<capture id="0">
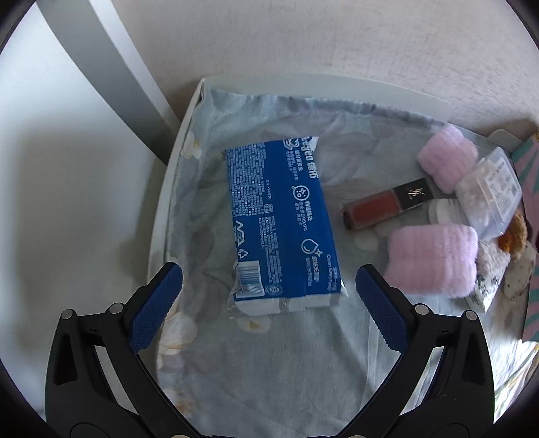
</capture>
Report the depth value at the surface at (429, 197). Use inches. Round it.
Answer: Roughly 6 in.
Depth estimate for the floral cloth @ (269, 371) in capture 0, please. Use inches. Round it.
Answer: Roughly 5 in.
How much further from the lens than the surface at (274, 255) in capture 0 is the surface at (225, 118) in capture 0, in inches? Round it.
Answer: Roughly 2 in.
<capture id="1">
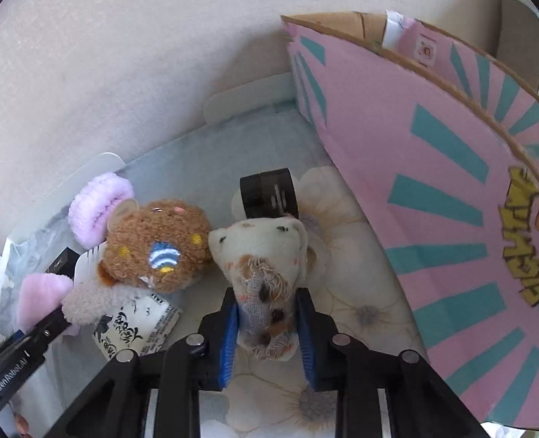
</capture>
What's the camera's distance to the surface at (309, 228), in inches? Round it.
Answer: Roughly 5 in.
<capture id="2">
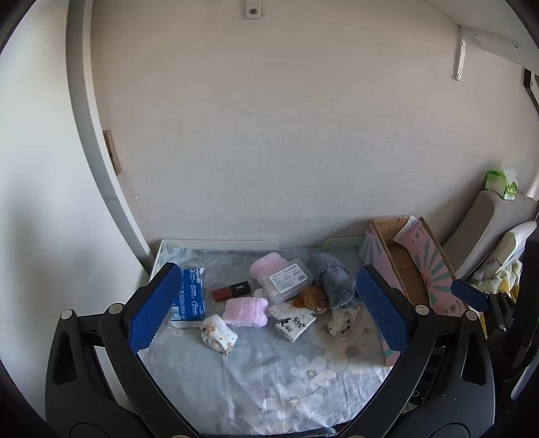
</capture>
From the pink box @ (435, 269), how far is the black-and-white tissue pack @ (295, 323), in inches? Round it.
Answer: Roughly 13 in.
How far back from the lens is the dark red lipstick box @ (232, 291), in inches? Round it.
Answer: Roughly 14 in.
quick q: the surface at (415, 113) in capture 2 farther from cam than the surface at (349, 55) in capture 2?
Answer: Yes.
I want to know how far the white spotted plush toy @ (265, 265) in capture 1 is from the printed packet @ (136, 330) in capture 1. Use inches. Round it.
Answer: Roughly 3 in.
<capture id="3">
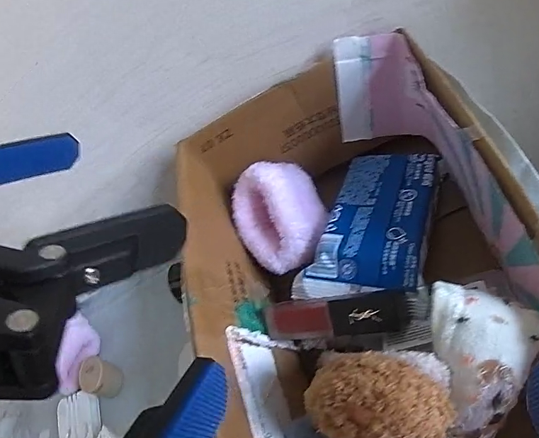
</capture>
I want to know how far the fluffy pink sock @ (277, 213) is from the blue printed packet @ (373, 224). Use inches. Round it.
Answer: Roughly 2 in.
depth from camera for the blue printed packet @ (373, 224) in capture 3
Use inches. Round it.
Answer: Roughly 9 in.
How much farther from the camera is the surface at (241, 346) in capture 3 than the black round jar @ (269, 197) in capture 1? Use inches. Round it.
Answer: 3 in.
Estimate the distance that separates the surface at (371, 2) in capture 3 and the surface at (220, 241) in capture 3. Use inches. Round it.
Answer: Roughly 6 in.
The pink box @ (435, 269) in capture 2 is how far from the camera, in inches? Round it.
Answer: Roughly 13 in.
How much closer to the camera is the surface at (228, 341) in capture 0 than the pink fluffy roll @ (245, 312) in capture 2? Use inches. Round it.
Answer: 7 in.
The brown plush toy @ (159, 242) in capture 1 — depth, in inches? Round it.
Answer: Roughly 4 in.
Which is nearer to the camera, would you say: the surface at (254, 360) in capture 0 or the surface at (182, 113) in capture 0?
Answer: The surface at (254, 360) in capture 0.
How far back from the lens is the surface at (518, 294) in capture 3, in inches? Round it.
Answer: Roughly 6 in.
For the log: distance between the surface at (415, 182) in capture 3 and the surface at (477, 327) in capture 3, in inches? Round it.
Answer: Roughly 5 in.
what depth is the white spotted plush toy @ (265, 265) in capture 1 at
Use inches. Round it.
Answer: Roughly 4 in.
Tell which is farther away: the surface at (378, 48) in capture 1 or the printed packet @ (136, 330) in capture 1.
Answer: The printed packet @ (136, 330) in capture 1.
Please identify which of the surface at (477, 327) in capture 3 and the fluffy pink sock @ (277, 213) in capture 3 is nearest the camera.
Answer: The surface at (477, 327) in capture 3.
